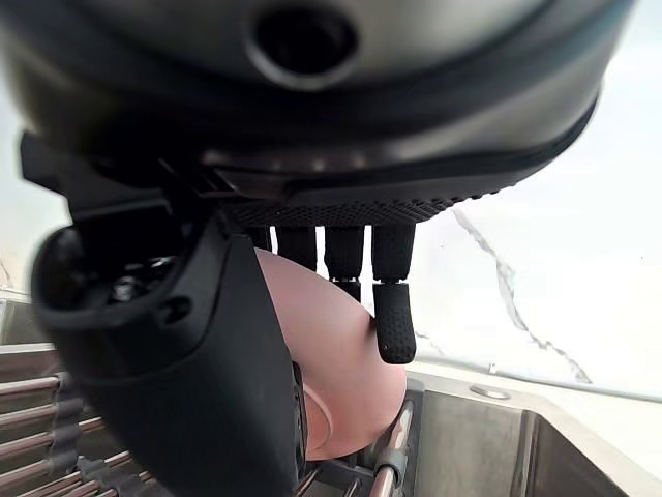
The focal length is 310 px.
Query: From this vantage point, how far off is pixel (645, 383)?
a. 32cm b. 17cm
Result: a.
Query: How far back from the lens is pixel (581, 315)?
a. 35cm b. 17cm
Result: a.
Query: Find the distance between pixel (84, 106) and the camera.
a. 5cm b. 7cm c. 3cm d. 9cm
Result: a.
Query: Could you check if pixel (258, 245) is closer to the camera than 20cm?
a. No b. Yes
Result: b.
Query: What's the 3D distance pixel (278, 419) to pixel (581, 315)?
a. 19cm b. 41cm
Result: b.
Query: Are the camera and pixel (413, 180) separated by more than 4cm?
a. Yes b. No
Result: a.
Query: Next, the distance between pixel (413, 180) and pixel (258, 245).
a. 8cm b. 14cm
Result: a.
